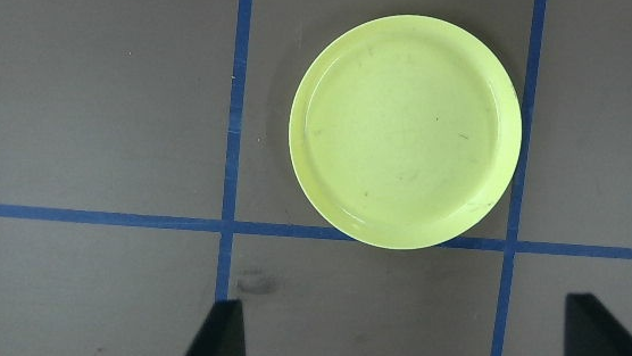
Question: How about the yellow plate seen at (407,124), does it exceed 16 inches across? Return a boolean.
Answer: False

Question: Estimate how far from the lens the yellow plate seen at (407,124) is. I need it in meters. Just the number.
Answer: 0.427

